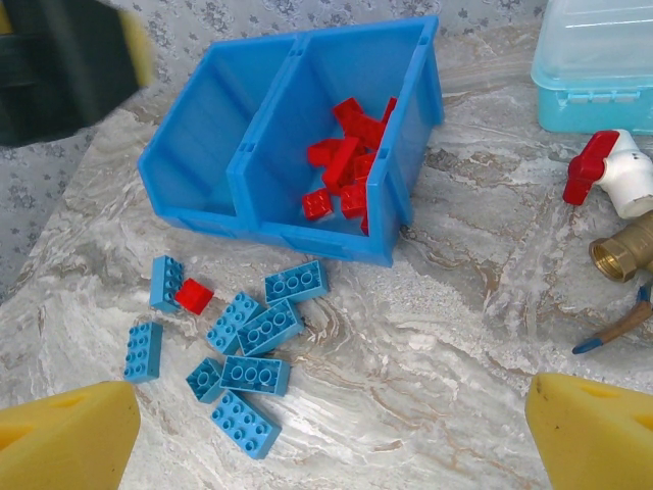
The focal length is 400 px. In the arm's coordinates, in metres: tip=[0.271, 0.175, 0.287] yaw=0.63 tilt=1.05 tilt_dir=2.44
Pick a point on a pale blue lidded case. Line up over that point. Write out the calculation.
Pale blue lidded case: at (597, 60)
Going straight down, the gripper lands at: (464, 462)
Error right in the picture ≈ 0.168 m
Error up in the picture ≈ 0.277 m
Picture right, in the arm's axes = (cos(yaw), sin(yaw)) = (cos(0.63), sin(0.63)) = (0.808, 0.589)
Picture up, in the arm's axes = (-sin(yaw), cos(yaw)) = (-0.589, 0.808)
Move = error right * picture right + error up * picture up = 0.168 * (0.808, 0.589) + 0.277 * (-0.589, 0.808) = (-0.027, 0.323) m
New position = tip + move = (0.271, 0.175) + (-0.027, 0.323) = (0.244, 0.498) m
Distance to move = sqrt((-0.027)^2 + 0.323^2) = 0.324 m
Lined up before moving (within 0.02 m)? 0.324 >= 0.02, so no
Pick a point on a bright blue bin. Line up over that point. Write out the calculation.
Bright blue bin: at (291, 63)
Going straight down, the gripper lands at: (464, 462)
Error right in the picture ≈ -0.098 m
Error up in the picture ≈ 0.386 m
Picture right, in the arm's axes = (cos(yaw), sin(yaw)) = (cos(0.63), sin(0.63)) = (0.808, 0.589)
Picture up, in the arm's axes = (-sin(yaw), cos(yaw)) = (-0.589, 0.808)
Move = error right * picture right + error up * picture up = -0.098 * (0.808, 0.589) + 0.386 * (-0.589, 0.808) = (-0.307, 0.254) m
New position = tip + move = (0.271, 0.175) + (-0.307, 0.254) = (-0.036, 0.429) m
Distance to move = sqrt((-0.307)^2 + 0.254^2) = 0.398 m
Lined up before moving (within 0.02 m)? 0.398 >= 0.02, so no
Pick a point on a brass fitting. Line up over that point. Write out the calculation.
Brass fitting: at (622, 255)
Going straight down, the gripper lands at: (464, 462)
Error right in the picture ≈ 0.147 m
Error up in the picture ≈ 0.132 m
Picture right, in the arm's axes = (cos(yaw), sin(yaw)) = (cos(0.63), sin(0.63)) = (0.808, 0.589)
Picture up, in the arm's axes = (-sin(yaw), cos(yaw)) = (-0.589, 0.808)
Move = error right * picture right + error up * picture up = 0.147 * (0.808, 0.589) + 0.132 * (-0.589, 0.808) = (0.041, 0.193) m
New position = tip + move = (0.271, 0.175) + (0.041, 0.193) = (0.312, 0.368) m
Distance to move = sqrt(0.041^2 + 0.193^2) = 0.197 m
Lined up before moving (within 0.02 m)? 0.197 >= 0.02, so no
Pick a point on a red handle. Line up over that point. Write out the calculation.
Red handle: at (586, 170)
Going straight down, the gripper lands at: (464, 462)
Error right in the picture ≈ 0.145 m
Error up in the picture ≈ 0.210 m
Picture right, in the arm's axes = (cos(yaw), sin(yaw)) = (cos(0.63), sin(0.63)) = (0.808, 0.589)
Picture up, in the arm's axes = (-sin(yaw), cos(yaw)) = (-0.589, 0.808)
Move = error right * picture right + error up * picture up = 0.145 * (0.808, 0.589) + 0.210 * (-0.589, 0.808) = (-0.007, 0.255) m
New position = tip + move = (0.271, 0.175) + (-0.007, 0.255) = (0.264, 0.430) m
Distance to move = sqrt((-0.007)^2 + 0.255^2) = 0.255 m
Lined up before moving (within 0.02 m)? 0.255 >= 0.02, so no
